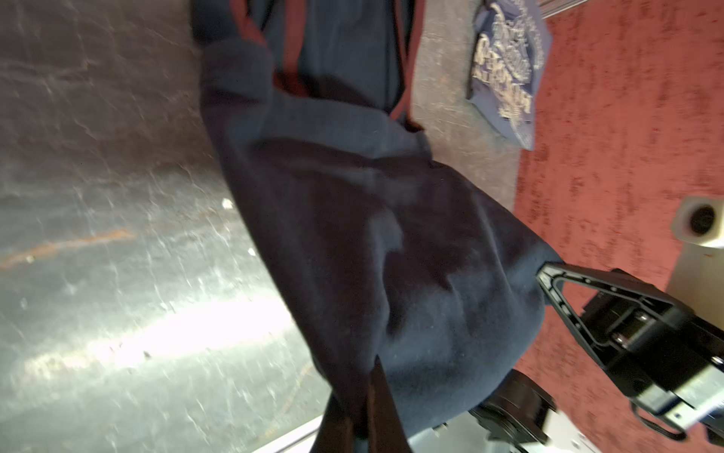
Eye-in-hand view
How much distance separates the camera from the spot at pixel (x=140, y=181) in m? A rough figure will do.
0.17
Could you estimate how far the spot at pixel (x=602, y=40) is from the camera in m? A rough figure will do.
0.57
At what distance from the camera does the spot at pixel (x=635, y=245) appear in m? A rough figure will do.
0.52
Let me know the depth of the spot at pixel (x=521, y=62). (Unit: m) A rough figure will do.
0.50
